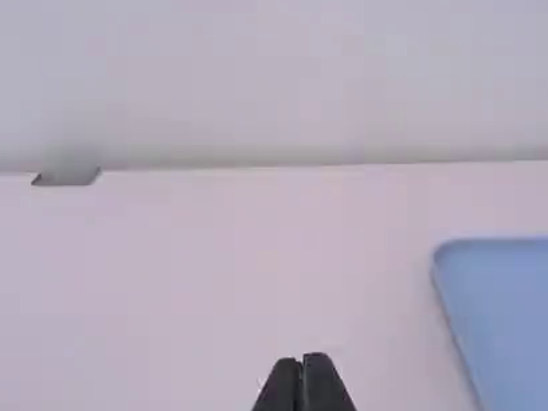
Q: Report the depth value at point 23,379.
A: Its depth is about 34.3 cm.
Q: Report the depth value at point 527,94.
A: Its depth is about 55.2 cm.
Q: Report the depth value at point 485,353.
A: Its depth is about 34.1 cm.
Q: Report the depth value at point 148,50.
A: Its depth is about 54.0 cm.
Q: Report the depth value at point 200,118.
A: Its depth is about 57.9 cm.
